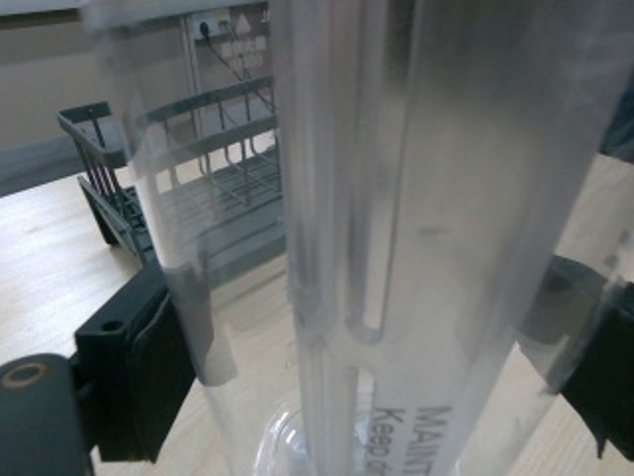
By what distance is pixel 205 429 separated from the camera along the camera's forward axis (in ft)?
0.660

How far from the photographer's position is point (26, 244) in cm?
33.5

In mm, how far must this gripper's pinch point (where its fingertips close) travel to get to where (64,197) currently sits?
378

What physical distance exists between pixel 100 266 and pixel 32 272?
46 millimetres

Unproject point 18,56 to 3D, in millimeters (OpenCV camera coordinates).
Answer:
(-907, -553, 1331)

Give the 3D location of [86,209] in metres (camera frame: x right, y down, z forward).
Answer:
(-0.200, -0.025, 0.378)

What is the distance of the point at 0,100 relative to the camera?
1356 mm

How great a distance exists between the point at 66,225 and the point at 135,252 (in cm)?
12.1

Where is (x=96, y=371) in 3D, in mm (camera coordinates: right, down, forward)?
(-34, 21, 67)

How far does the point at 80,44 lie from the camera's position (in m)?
1.410

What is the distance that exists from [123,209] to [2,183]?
212.0 cm

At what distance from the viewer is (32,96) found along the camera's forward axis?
1400 millimetres

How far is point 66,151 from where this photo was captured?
2216 millimetres

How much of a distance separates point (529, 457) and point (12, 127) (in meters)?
1.687

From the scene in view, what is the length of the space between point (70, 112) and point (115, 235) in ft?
0.267

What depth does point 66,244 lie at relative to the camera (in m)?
0.333

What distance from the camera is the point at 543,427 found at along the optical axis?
19.4 centimetres

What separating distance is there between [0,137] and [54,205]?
131.2 centimetres

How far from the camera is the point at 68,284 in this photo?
0.294 m
